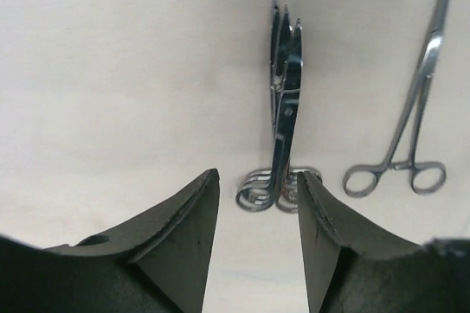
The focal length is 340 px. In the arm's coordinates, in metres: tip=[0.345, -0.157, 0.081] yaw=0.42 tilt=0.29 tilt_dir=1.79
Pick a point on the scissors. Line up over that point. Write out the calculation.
Scissors: at (420, 88)
Spot straight below the gripper: (258, 114)
Error right in the picture ≈ 0.089 m
Error up in the picture ≈ 0.015 m
Picture right, in the arm's axes = (cos(yaw), sin(yaw)) = (cos(0.42), sin(0.42)) = (0.913, 0.408)
Picture up, in the arm's axes = (-sin(yaw), cos(yaw)) = (-0.408, 0.913)
Move = error right × picture right + error up × picture up = 0.089 × (0.913, 0.408) + 0.015 × (-0.408, 0.913) = (0.075, 0.050) m
Goal = tip + move = (0.345, -0.157) + (0.075, 0.050) = (0.420, -0.107) m
Distance to move = √(0.075² + 0.050²) = 0.090 m
Already lined up (within 0.02 m)? 0.090 ≥ 0.02, so no
